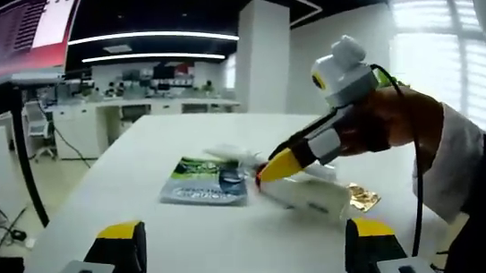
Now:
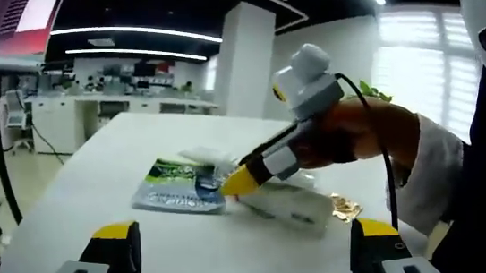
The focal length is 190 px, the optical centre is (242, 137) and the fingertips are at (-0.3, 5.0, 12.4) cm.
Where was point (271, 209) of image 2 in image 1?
[291, 200]
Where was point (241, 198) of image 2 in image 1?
[263, 189]
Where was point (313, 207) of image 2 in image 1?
[330, 197]
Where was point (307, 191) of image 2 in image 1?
[324, 183]
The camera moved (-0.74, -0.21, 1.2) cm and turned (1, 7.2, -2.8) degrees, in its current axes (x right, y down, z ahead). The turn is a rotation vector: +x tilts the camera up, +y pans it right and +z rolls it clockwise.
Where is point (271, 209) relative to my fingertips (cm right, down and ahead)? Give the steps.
Match in image 1: (291, 200)
Lens distortion: small
Corrected for the turn = (291, 200) rotated by (-1, -7.2, 2.8) degrees = (263, 204)
Disparity in x = 263 - 271 = -8 px, too small to triangulate
Estimated depth ≈ 21.3 cm
Right of the camera ≈ 3.5 cm
Down from the camera ≈ 8.7 cm
From the fingertips = (right, down, depth) - fingertips = (3.5, 8.7, 21.3) - (-0.3, 5.0, 12.4) = (3.8, 3.7, 8.9) cm
Between the fingers? no
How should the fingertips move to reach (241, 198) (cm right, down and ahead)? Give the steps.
Match in image 1: (263, 189)
Lens distortion: small
Corrected for the turn = (263, 189) rotated by (-1, -7.2, 2.8) degrees = (236, 193)
Disparity in x = 236 - 241 = -5 px, too small to triangulate
Estimated depth ≈ 24.3 cm
Right of the camera ≈ -0.2 cm
Down from the camera ≈ 8.1 cm
From the fingertips = (right, down, depth) - fingertips = (-0.2, 8.1, 24.3) - (-0.3, 5.0, 12.4) = (0.1, 3.1, 11.9) cm
Between the fingers? no
